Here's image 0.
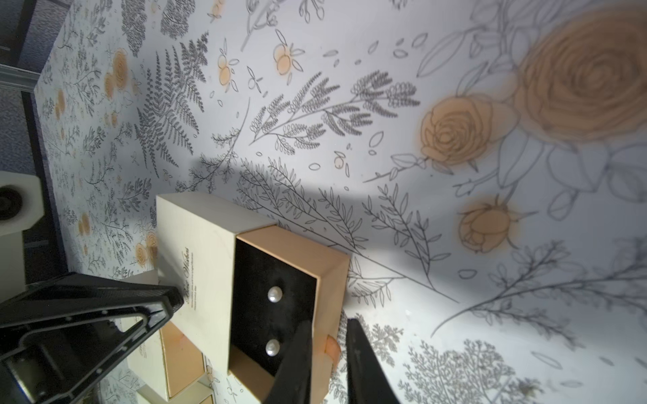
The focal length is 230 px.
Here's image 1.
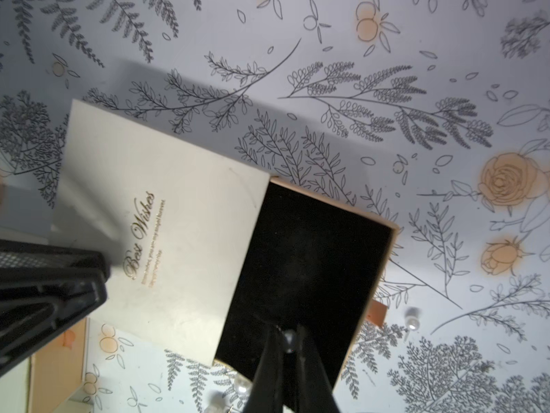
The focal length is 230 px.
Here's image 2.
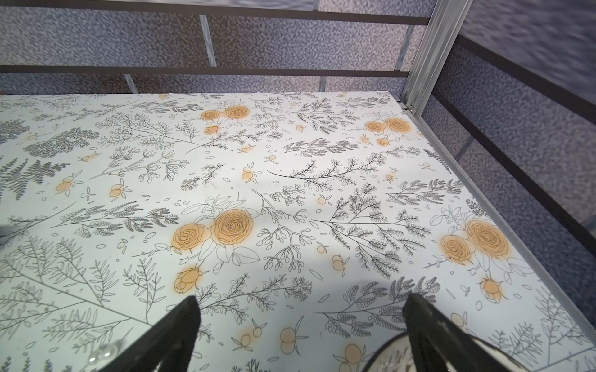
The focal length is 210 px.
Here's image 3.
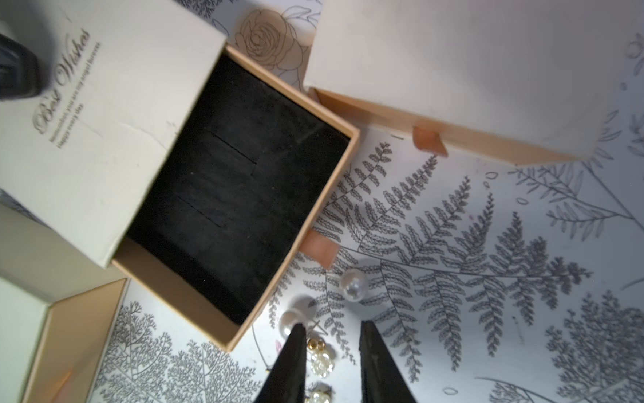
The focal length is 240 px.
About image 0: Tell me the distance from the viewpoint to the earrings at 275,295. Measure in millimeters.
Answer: 129 mm
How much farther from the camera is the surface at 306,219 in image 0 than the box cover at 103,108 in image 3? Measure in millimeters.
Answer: 50 mm
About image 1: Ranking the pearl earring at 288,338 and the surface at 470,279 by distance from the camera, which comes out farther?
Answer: The surface at 470,279
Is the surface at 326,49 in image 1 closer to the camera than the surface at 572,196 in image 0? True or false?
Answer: False
